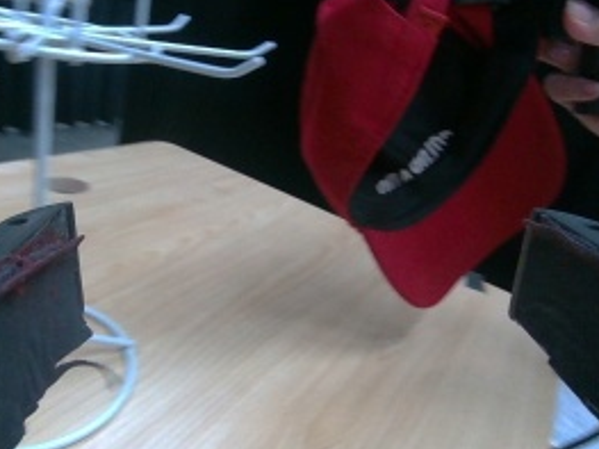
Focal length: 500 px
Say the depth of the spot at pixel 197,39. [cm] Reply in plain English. The spot at pixel 197,39 lies at roughly 156.6 centimetres from the camera.
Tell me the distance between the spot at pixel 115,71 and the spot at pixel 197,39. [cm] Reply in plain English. As the crow flies, the spot at pixel 115,71 to the spot at pixel 197,39 is 119.1 centimetres.
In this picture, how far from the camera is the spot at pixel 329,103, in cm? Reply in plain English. From the viewpoint of this photo, the spot at pixel 329,103 is 28.2 centimetres away.
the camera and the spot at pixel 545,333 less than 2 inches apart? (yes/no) No.
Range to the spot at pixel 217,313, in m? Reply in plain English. The spot at pixel 217,313 appears at a camera distance of 0.401 metres.
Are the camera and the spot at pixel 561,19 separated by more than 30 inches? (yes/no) No.
